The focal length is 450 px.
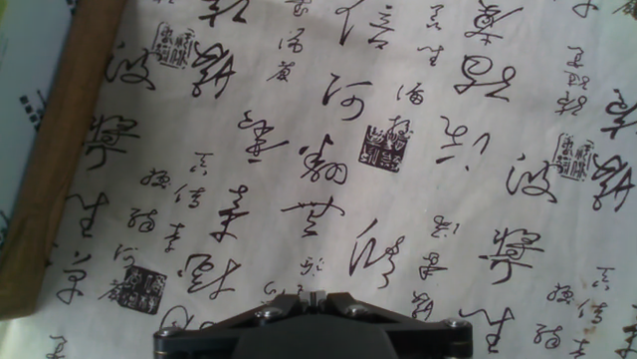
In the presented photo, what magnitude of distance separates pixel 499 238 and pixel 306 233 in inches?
5.37

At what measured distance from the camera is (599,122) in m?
0.322

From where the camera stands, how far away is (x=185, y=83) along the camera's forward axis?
1.049ft

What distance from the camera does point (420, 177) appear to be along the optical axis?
319mm

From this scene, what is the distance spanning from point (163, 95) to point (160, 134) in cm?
2.8

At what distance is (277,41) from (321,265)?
162 millimetres

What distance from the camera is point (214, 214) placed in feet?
1.038

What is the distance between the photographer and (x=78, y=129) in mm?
309

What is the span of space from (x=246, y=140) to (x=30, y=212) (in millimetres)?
148

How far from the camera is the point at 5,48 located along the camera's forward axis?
0.261 metres

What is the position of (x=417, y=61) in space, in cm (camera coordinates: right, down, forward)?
(6.9, -8.2, 32.2)

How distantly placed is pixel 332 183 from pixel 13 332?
24.3cm

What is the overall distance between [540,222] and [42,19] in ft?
1.161

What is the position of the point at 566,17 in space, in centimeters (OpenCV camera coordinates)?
(17.7, -11.4, 32.6)

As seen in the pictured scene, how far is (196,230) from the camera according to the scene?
0.316m

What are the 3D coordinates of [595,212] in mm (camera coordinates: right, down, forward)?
(194, 26, 320)

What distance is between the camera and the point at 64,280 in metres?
0.313

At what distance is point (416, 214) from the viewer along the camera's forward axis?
0.318 m
